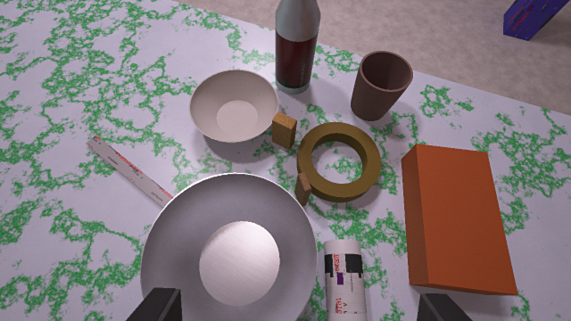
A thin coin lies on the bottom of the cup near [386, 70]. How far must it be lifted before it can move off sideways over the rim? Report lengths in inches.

3.0 inches

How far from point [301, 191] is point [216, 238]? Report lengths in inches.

4.8 inches

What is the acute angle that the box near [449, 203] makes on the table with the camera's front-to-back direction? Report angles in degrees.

3 degrees

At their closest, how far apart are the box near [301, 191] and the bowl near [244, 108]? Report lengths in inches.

3.3 inches

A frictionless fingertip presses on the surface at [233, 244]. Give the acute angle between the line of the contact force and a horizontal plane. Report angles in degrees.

90 degrees

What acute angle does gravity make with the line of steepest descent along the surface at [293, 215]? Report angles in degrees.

19 degrees

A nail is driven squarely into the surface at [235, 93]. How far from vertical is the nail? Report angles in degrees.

41 degrees

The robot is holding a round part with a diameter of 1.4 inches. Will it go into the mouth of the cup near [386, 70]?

yes

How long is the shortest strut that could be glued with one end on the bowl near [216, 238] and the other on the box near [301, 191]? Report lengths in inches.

0.7 inches

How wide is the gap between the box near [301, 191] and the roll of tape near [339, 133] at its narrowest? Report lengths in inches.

0.4 inches

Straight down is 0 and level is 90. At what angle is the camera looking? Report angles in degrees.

25 degrees

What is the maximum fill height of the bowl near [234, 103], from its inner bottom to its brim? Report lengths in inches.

1.3 inches

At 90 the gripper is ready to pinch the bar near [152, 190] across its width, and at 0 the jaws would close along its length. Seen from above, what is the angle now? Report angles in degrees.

35 degrees

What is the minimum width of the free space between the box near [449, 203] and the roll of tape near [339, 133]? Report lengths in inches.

1.5 inches

